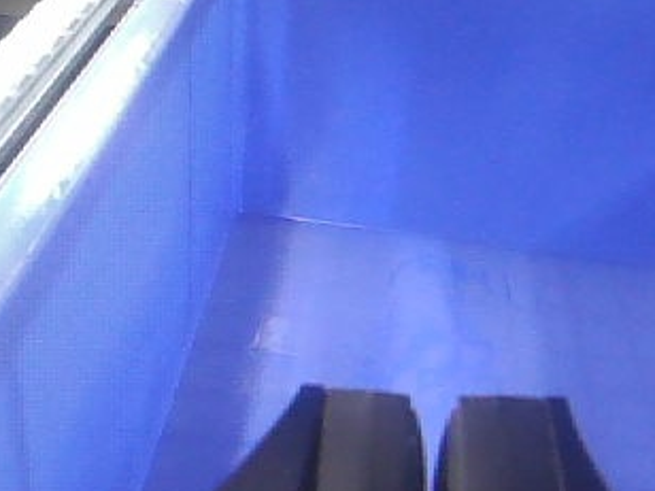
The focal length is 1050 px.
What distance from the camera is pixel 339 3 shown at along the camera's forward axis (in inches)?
21.01

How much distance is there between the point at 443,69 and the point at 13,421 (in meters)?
0.345

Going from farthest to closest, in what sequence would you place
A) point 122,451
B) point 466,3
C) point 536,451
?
point 466,3, point 122,451, point 536,451

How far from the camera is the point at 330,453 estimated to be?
4.03 inches

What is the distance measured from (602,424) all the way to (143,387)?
21.3 centimetres

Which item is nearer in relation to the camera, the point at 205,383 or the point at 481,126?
the point at 205,383

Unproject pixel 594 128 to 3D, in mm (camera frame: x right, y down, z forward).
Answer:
(143, -63, 551)

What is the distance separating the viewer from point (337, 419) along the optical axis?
0.108 metres

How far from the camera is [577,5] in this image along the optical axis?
522 millimetres

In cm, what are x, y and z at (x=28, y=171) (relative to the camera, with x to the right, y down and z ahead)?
(-7.8, -2.0, 28.4)

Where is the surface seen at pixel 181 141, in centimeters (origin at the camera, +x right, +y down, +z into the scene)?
(-5.7, -4.1, 41.6)

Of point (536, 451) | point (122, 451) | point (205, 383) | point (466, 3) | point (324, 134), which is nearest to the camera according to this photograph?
point (536, 451)

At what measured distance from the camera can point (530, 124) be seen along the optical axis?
554 millimetres

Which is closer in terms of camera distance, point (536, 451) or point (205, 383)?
point (536, 451)

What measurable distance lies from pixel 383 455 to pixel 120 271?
251 millimetres

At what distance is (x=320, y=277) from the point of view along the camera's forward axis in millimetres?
555

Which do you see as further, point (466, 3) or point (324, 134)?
point (324, 134)

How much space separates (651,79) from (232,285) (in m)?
0.242

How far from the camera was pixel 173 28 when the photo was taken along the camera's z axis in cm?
38.4

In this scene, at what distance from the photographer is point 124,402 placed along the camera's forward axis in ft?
1.225

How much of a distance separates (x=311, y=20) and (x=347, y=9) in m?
0.020

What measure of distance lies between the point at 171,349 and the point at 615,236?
0.266 meters

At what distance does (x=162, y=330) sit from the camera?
427mm
